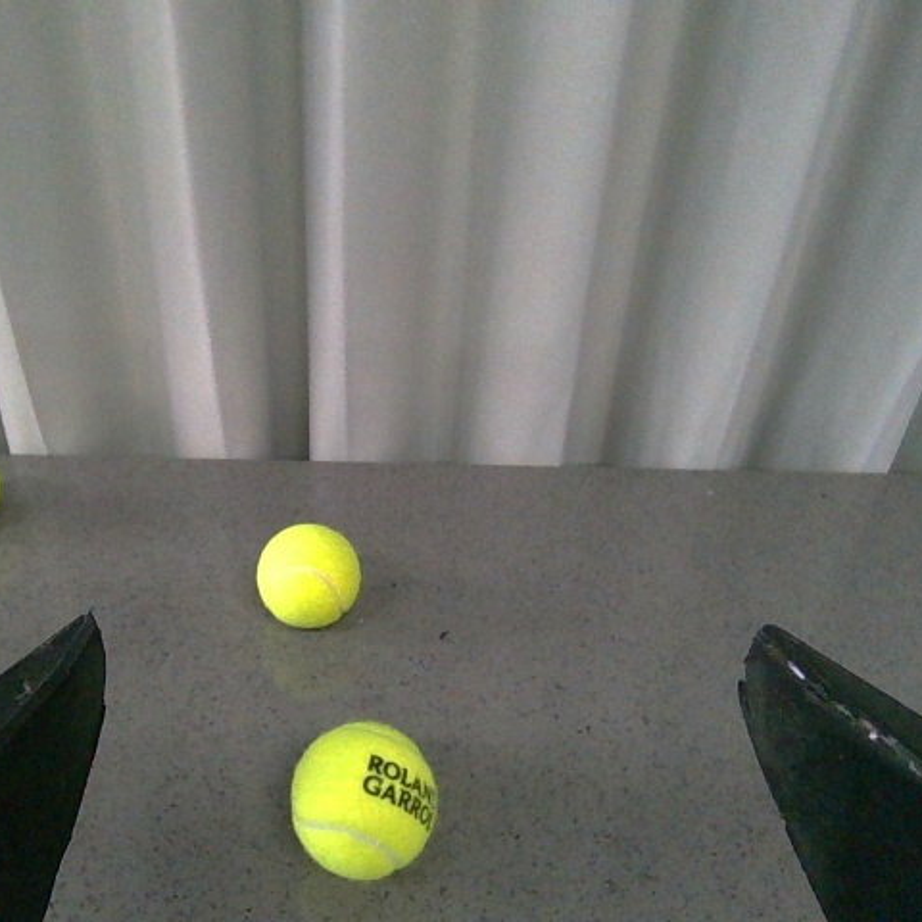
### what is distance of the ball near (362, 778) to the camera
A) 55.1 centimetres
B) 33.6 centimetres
B)

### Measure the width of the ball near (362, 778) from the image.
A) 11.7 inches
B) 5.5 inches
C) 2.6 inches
C)

